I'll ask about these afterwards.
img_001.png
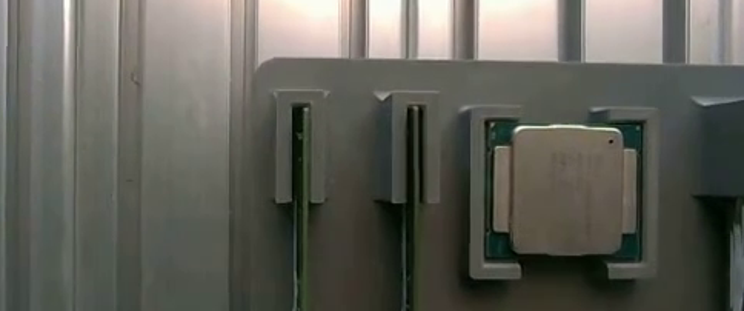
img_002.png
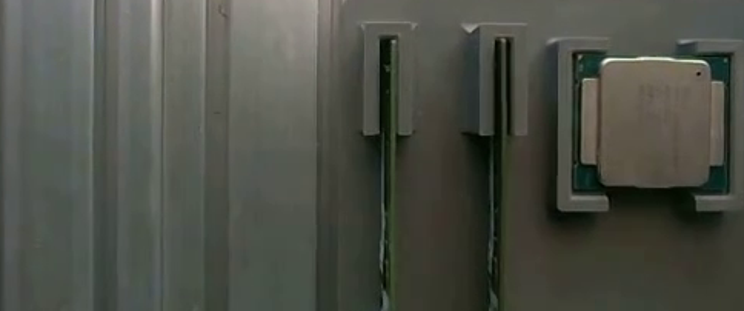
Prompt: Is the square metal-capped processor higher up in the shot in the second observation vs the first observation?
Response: yes

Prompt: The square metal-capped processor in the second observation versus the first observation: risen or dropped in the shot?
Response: risen

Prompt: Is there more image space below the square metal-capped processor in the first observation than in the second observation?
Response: no

